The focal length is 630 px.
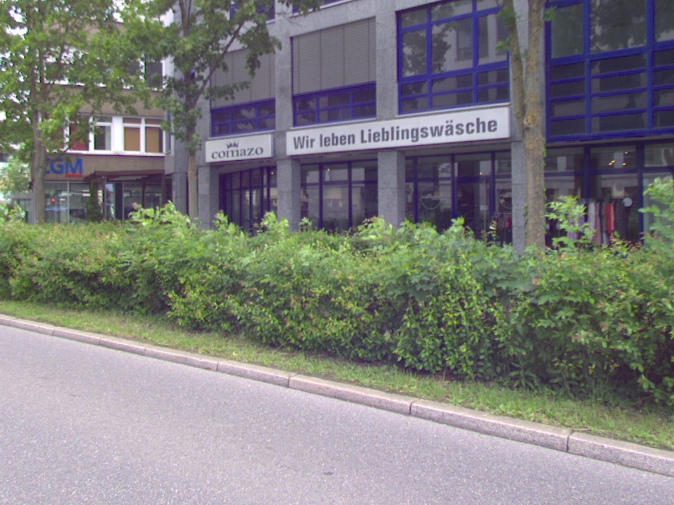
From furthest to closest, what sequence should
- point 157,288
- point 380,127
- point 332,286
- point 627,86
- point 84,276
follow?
point 380,127 > point 627,86 > point 84,276 > point 157,288 > point 332,286

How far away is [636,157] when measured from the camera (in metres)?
18.7

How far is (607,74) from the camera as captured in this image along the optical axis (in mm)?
14493

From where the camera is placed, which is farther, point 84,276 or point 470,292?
point 84,276

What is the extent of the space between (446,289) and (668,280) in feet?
5.34

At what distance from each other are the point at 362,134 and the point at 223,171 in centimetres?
962

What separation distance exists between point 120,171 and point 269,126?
46.8ft

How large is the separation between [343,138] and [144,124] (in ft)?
57.4

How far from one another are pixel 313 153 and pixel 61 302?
10.3m

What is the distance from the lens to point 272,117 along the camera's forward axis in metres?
19.8

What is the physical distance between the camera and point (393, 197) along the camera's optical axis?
1727cm

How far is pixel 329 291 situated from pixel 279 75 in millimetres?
14543

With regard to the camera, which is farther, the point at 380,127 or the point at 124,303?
the point at 380,127

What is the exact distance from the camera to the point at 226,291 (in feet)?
24.6

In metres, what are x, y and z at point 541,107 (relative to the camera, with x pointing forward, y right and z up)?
(10.78, 3.40, 2.37)

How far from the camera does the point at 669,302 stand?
4511mm

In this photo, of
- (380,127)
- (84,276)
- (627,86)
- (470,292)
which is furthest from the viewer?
(380,127)

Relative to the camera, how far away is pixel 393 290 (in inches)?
227

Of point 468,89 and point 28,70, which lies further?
point 28,70

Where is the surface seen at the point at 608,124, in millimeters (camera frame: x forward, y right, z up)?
(14571, 6043, 2817)

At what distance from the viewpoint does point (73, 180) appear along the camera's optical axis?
98.6 ft

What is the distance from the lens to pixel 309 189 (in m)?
27.0

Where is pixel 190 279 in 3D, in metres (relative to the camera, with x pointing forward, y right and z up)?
(7.65, -1.79, -0.32)
